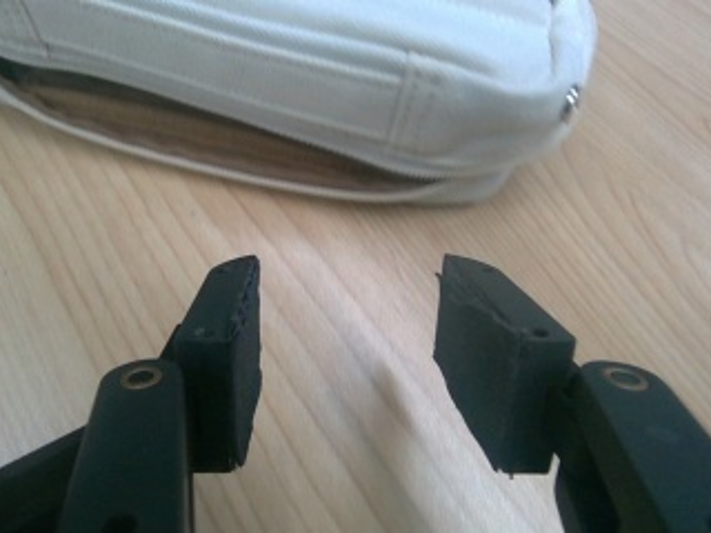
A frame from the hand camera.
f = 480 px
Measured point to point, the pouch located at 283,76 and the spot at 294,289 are 2.5 inches apart.
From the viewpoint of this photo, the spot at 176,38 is 5.3 inches away.
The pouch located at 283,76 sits 5.4 inches from the camera.
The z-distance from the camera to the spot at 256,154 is 6.6 inches.
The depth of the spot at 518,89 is 5.3 inches.
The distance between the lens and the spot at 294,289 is 5.9 inches.
